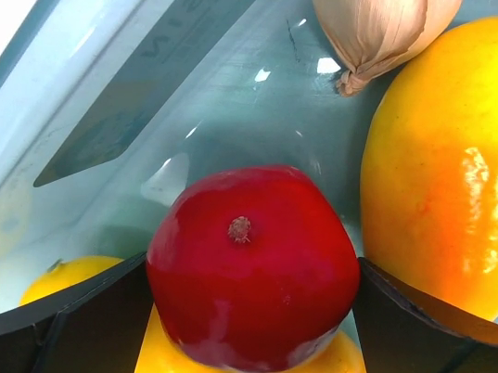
Query: From the camera's viewpoint, on which side of the pale garlic-like bulb is the red fruit at column 248, row 263 located: left or right?
Result: left
Query: To get rid of the pale garlic-like bulb with a single half-width crop, which side should I cut away, right or left?
Result: right
